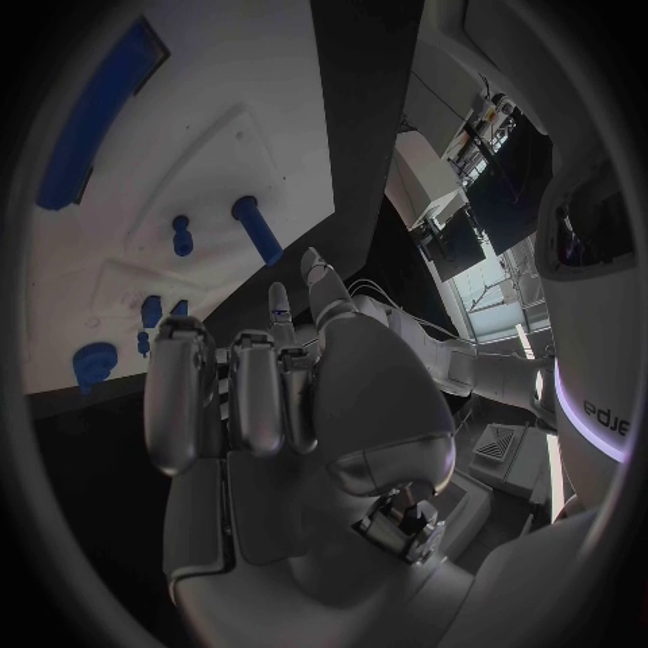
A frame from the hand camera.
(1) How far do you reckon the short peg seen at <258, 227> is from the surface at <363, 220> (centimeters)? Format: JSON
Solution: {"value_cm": 26.5}
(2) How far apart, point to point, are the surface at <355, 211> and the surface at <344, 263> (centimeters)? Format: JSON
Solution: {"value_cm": 22.1}
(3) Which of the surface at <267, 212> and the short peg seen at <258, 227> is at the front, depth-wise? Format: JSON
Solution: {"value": "short peg seen at <258, 227>"}
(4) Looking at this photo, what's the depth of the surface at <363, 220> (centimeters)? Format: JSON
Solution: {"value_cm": 33.3}
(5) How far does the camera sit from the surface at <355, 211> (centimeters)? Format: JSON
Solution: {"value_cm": 28.5}
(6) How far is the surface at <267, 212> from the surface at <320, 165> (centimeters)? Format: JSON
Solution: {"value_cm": 6.6}
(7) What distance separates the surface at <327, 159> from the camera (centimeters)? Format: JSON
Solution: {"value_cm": 15.5}
